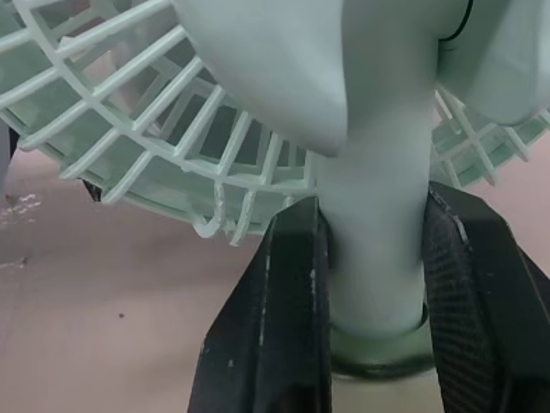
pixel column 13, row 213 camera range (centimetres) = 28.7
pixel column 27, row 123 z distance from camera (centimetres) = 8.8
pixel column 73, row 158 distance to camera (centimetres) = 9.2
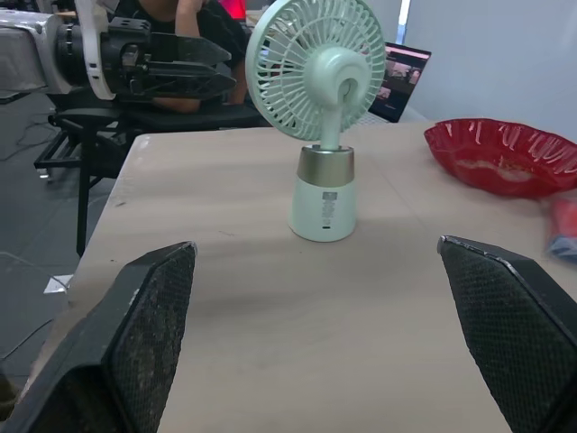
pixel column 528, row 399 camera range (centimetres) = 6.5
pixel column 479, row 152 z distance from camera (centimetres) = 52.2
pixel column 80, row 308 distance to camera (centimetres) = 30.7
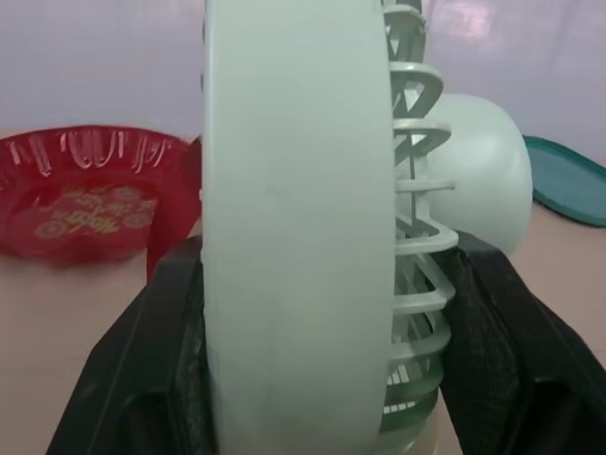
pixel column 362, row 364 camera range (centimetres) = 6.3
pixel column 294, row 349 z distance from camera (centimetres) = 6.2
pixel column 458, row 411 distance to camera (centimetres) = 7.3
